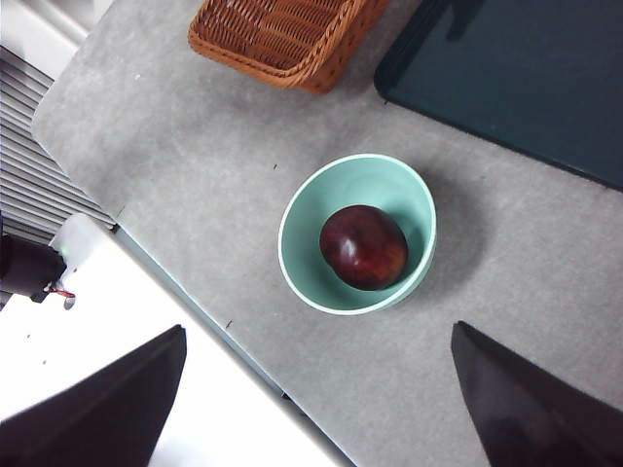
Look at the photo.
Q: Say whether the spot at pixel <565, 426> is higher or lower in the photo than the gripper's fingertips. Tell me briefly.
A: In the photo, the spot at pixel <565, 426> appears lower than the gripper's fingertips.
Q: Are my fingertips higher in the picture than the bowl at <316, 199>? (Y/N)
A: N.
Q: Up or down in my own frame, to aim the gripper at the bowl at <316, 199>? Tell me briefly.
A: It's down in the gripper's frame.
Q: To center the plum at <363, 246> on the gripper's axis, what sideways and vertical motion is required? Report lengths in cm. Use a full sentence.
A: It's 3.0 centimeters right and 4.6 centimeters down in the gripper's frame.
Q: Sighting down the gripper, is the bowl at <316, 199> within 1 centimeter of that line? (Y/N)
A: N
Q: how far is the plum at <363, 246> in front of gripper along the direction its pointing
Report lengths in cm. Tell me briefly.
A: Around 17.2 centimeters forward.
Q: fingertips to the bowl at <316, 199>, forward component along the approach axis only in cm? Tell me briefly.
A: 23.8 centimeters in the pointing direction.
